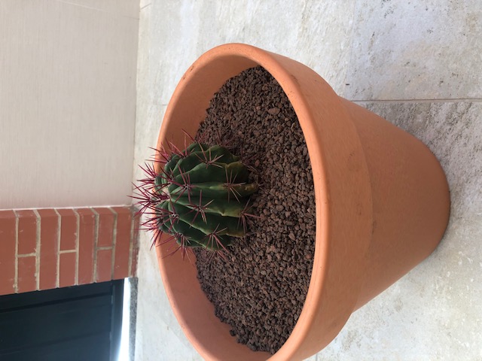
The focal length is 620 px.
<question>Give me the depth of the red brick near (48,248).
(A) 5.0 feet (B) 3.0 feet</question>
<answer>(A)</answer>
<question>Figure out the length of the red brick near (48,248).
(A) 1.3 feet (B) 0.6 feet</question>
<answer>(B)</answer>
